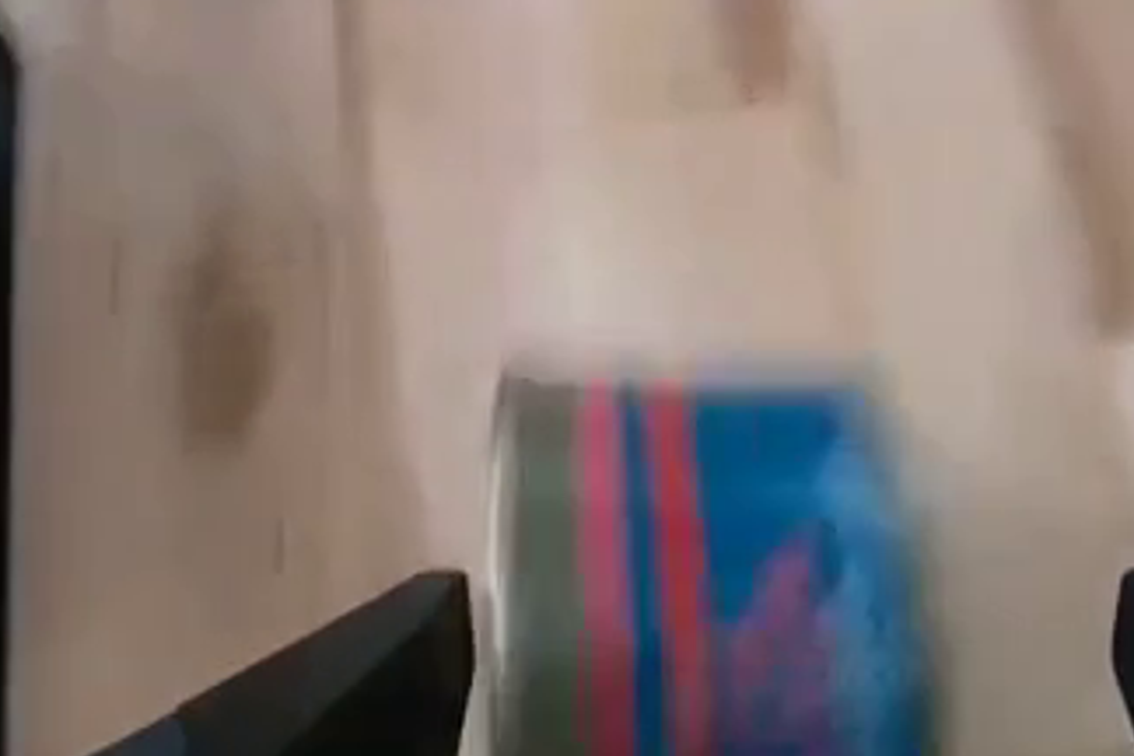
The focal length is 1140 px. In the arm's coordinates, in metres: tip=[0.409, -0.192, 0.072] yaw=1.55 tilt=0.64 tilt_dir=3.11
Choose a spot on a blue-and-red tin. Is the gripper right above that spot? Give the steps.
Blue-and-red tin: at (705, 708)
Going straight down, the gripper lands at: (803, 634)
Error right in the image ~ -0.011 m
Error up in the image ~ -0.007 m
Image right, in the arm's axes = (cos(yaw), sin(yaw)) = (cos(1.55), sin(1.55)) = (0.021, 1.000)
Image up, in the arm's axes = (-sin(yaw), cos(yaw)) = (-1.000, 0.021)
Move = error right * image right + error up * image up = -0.011 * (0.021, 1.000) + (-0.007) * (-1.000, 0.021) = (0.007, -0.011) m
Goal = tip + move = (0.409, -0.192) + (0.007, -0.011) = (0.416, -0.203) m
Length of the move = sqrt(0.007**2 + (-0.011)**2) = 0.013 m
Lined up (within 0.02 m)? 0.013 < 0.02, so yes
